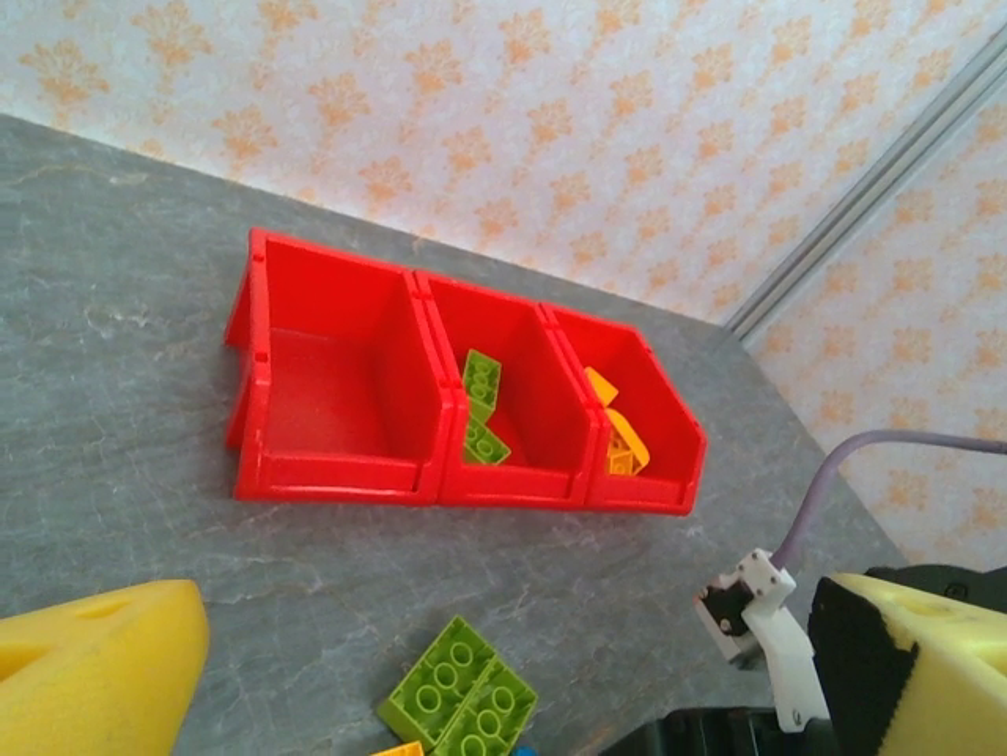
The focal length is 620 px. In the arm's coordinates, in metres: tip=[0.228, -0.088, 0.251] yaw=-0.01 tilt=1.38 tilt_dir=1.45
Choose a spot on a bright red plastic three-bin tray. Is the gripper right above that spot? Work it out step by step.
Bright red plastic three-bin tray: pixel (351, 408)
Going straight down, the gripper lands: below the image
Offset right in the image ~ 0.008 m
Offset up in the image ~ 0.284 m
Image right, in the arm's axes = (cos(yaw), sin(yaw)) = (cos(-0.01), sin(-0.01)) = (1.000, -0.010)
Image up, in the arm's axes = (-sin(yaw), cos(yaw)) = (0.010, 1.000)
Move = offset right * image right + offset up * image up = 0.008 * (1.000, -0.010) + 0.284 * (0.010, 1.000) = (0.011, 0.284) m
New position = tip + move = (0.228, -0.088) + (0.011, 0.284) = (0.239, 0.196) m
Length of the move = sqrt(0.011**2 + 0.284**2) = 0.284 m
Lined up (within 0.02 m)? 0.284 >= 0.02, so no
